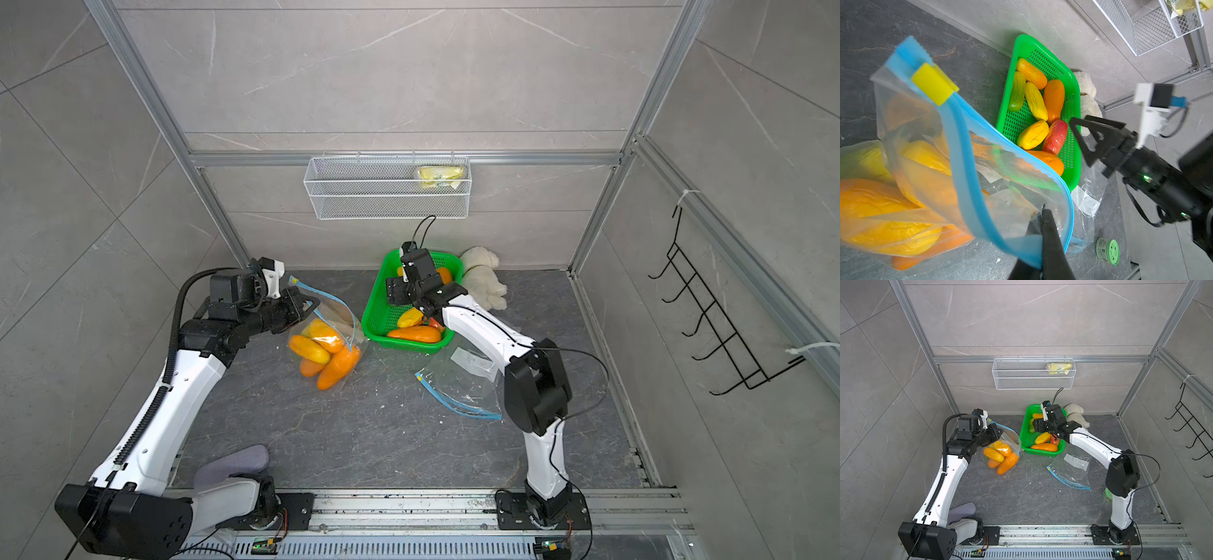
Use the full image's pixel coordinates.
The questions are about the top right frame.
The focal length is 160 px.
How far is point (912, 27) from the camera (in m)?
0.343
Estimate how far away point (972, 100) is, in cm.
39.0
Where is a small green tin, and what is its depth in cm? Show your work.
Position in the image: (1107, 251)
Edge pixels: (1095, 249), (1119, 253)
Size in pixels = √((1119 − 1095)² + (253 − 249)²) = 24 px
Actual size ≈ 8.4 cm
Depth = focal length × actual size / size in pixels = 160 × 8.4 / 24 = 56.0 cm
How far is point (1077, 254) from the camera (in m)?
0.492
